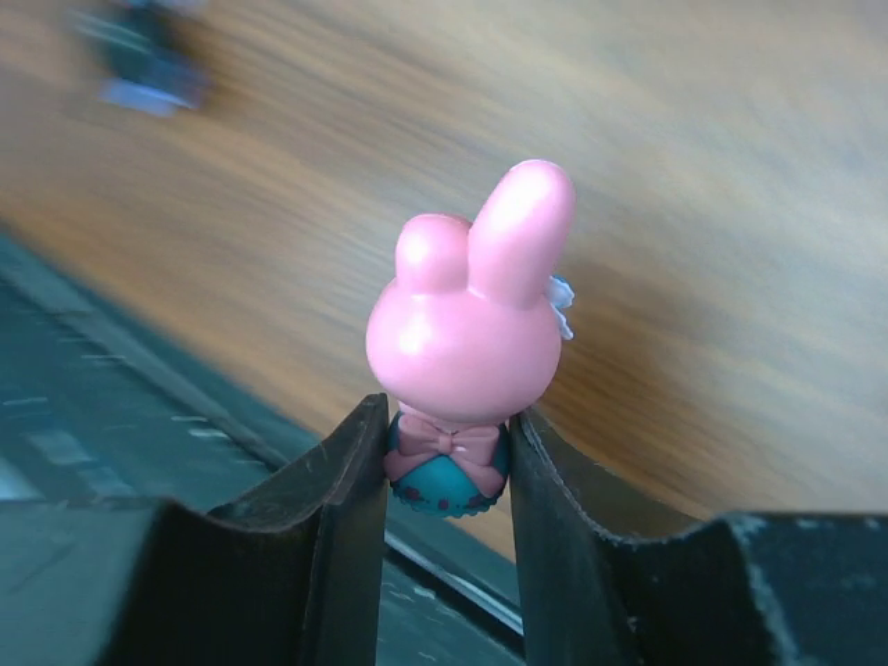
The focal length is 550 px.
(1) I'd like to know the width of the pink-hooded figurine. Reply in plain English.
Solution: Maybe 4.0 cm.
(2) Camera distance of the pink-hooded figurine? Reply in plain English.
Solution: Roughly 10.5 cm from the viewpoint.
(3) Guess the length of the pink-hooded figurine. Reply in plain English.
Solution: I'd put the pink-hooded figurine at 7.8 cm.
